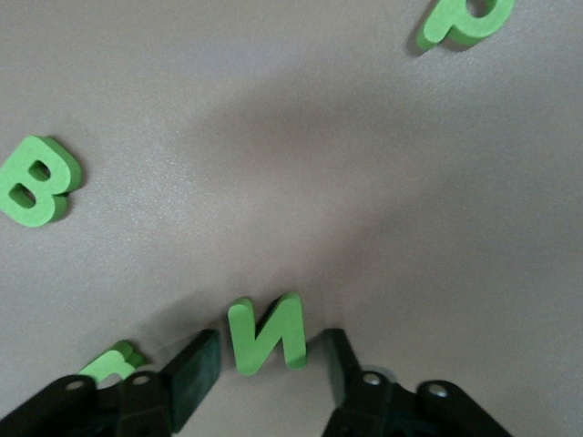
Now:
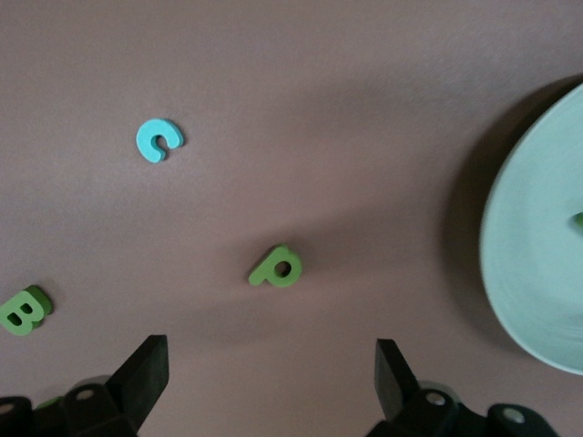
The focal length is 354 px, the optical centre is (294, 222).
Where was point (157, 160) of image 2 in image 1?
out of view
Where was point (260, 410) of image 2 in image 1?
[458, 305]
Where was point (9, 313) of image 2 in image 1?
[12, 186]
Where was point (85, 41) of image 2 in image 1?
out of view
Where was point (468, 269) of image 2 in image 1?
out of view
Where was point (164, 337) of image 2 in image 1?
on the gripper
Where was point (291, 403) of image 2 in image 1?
[511, 283]
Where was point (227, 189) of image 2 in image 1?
out of view
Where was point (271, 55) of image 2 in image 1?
out of view
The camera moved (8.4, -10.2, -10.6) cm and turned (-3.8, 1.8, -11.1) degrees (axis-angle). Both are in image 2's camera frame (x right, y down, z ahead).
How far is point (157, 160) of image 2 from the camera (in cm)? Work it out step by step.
Match in image 1: out of view, so can't triangulate
Depth by eye ≈ 20.7 cm
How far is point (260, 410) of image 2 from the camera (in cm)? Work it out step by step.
Match in image 1: (458, 305)
Lens distortion: small
With the camera's turn undone = (458, 305) rotated by (3.8, -1.8, 11.1) degrees = (426, 308)
Shift in x = 426 - 260 = 166 px
Pixels from centre = 426 - 294 = 132 px
Depth = (focal length × move right - pixels from centre × move ahead) / shift = (354 × 8.4 - 132 × (-10.6)) / 166 = (2973.6 - (-1399.2)) / 166 = 4372.8 / 166 = 26.3 cm
